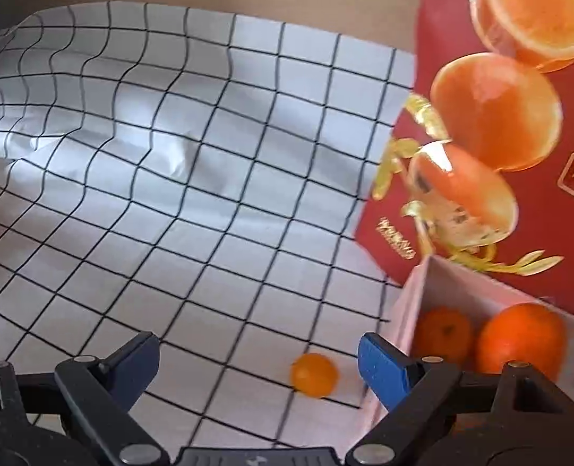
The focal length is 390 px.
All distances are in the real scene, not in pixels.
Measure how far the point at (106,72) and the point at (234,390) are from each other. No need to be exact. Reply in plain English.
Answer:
Best guess: 12 inches.
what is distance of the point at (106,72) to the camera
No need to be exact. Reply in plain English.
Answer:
It's roughly 13 inches from the lens.
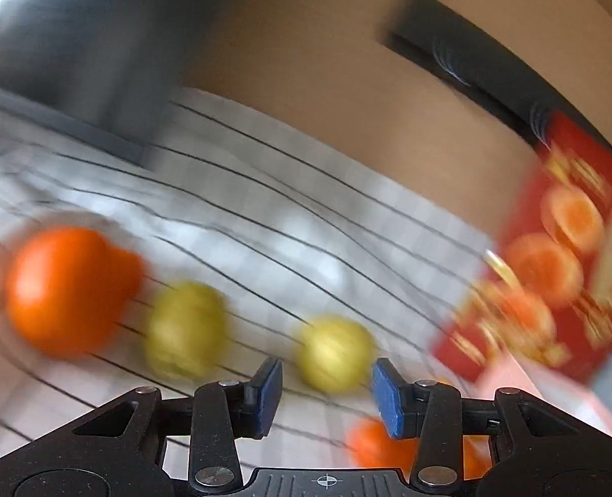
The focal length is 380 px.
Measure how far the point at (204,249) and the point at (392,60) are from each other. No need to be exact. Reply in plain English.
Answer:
Best guess: 12 inches.
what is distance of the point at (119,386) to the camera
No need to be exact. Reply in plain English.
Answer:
It's roughly 7 inches from the lens.
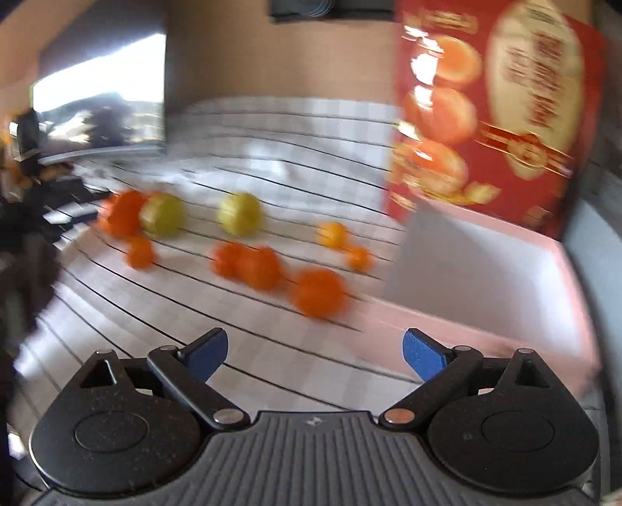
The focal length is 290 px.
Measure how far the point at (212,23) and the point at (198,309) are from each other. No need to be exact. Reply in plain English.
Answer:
Best guess: 21 inches.
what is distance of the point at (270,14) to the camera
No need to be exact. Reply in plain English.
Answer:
It's roughly 14 inches from the lens.
